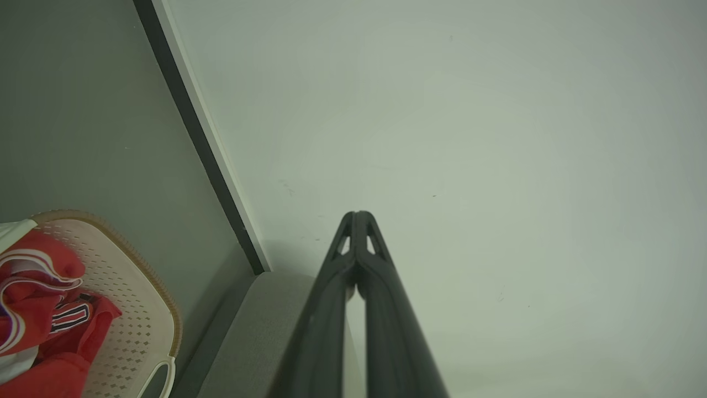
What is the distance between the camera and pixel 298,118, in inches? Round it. around 24 in
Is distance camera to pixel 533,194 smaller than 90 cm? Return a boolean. true
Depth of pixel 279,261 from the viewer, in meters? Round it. around 0.85 m
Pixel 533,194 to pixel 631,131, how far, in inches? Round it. around 8 in
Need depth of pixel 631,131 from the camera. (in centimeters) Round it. around 49 cm
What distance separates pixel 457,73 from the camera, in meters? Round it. around 0.52 m
